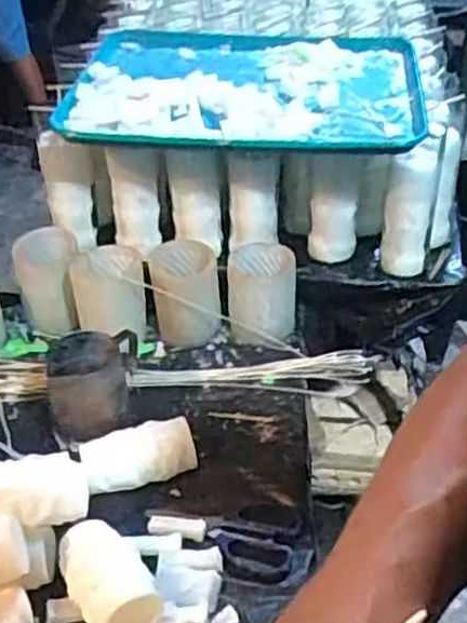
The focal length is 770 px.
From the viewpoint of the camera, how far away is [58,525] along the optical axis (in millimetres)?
790

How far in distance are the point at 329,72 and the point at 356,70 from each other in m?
0.045

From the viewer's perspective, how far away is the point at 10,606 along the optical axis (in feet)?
2.338

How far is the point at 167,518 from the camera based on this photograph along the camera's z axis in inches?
32.14

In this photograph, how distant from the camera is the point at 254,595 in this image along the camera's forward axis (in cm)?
75.2

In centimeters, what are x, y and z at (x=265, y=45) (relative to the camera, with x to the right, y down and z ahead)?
(4.7, -37.9, 112.0)

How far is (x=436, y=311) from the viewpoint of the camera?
41.38 inches

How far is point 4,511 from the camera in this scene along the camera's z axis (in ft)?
2.470

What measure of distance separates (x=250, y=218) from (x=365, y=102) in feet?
0.711

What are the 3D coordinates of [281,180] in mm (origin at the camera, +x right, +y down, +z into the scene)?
(65, -175, 1041)

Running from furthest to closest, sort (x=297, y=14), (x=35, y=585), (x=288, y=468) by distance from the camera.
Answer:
(x=297, y=14) → (x=288, y=468) → (x=35, y=585)

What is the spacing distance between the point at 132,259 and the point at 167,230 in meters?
0.119

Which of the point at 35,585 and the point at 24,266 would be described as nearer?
the point at 35,585

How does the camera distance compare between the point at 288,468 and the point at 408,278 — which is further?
the point at 408,278

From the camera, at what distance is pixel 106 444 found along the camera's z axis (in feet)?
2.808

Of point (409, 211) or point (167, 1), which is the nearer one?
point (409, 211)

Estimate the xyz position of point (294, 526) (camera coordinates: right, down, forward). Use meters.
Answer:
(0.065, 0.227, 0.807)

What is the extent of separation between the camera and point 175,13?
4.460 feet

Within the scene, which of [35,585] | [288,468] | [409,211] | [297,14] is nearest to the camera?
[35,585]

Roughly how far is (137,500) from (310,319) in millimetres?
381

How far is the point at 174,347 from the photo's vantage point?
104.1cm

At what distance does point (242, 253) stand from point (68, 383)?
289mm

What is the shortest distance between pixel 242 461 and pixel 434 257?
0.429 m
